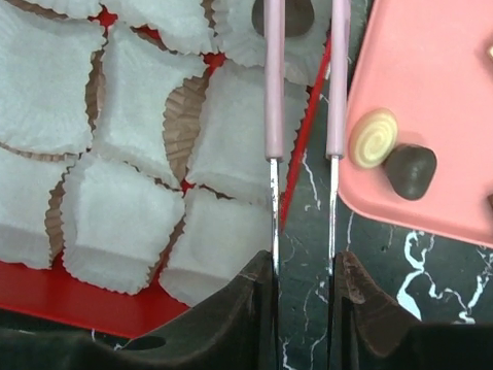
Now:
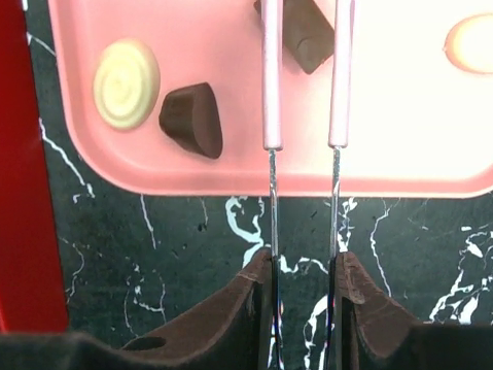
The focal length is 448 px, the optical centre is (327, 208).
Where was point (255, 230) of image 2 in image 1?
[421, 260]
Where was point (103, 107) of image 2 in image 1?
[359, 152]
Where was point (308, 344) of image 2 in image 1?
hidden
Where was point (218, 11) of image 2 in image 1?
[449, 104]
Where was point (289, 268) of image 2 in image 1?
[436, 294]
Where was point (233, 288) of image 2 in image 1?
on the gripper
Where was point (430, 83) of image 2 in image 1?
out of view
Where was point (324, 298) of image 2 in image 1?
hidden
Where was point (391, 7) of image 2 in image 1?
out of view
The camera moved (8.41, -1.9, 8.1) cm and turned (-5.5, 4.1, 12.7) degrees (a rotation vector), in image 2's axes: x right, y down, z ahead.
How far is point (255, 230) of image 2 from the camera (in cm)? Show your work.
In image 1: (421, 260)
Lens distortion: small
With the camera's turn undone = (421, 260) rotated by (5.5, -4.1, -12.7) degrees = (392, 199)
Shift in x = 392 - 255 = 137 px
Pixels from centre = 392 - 327 = 65 px
Depth = (focal length · move right - pixels from centre · move ahead) / shift = (448 · 8.41 - 65 · 8.1) / 137 = (3767.68 - 526.5) / 137 = 3241.18 / 137 = 23.7 cm
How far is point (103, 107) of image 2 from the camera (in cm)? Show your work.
In image 1: (359, 152)
Lens distortion: small
With the camera's turn undone = (359, 152) rotated by (5.5, -4.1, -12.7) degrees = (309, 106)
Shift in x = 309 - 103 = 206 px
Pixels from centre = 309 - 327 = -18 px
Depth = (focal length · move right - pixels from centre · move ahead) / shift = (448 · 8.41 - (-18) · 8.1) / 206 = (3767.68 - (-145.8)) / 206 = 3913.48 / 206 = 19.0 cm
